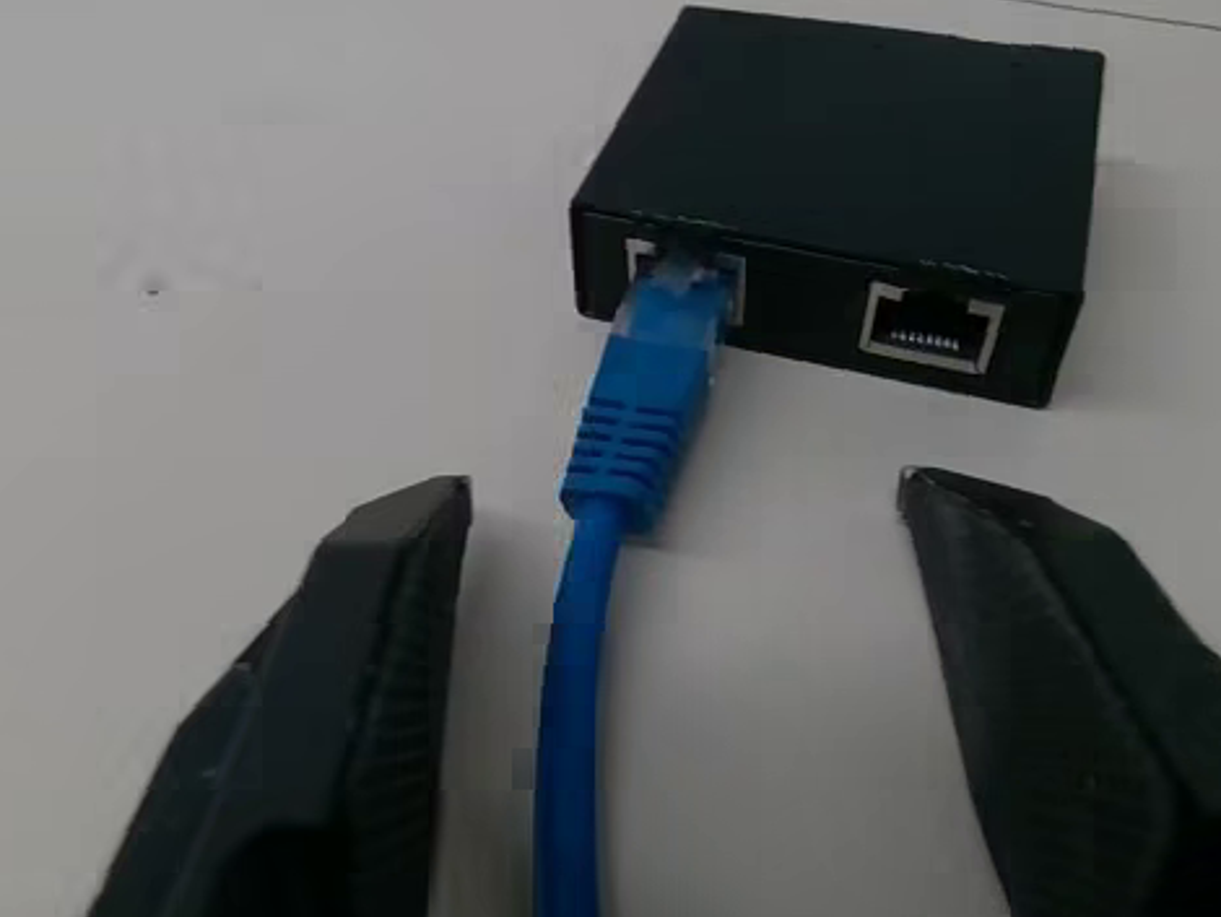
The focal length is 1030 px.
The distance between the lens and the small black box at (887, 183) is 11.8 cm.
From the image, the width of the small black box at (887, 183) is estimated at 5.6 cm.
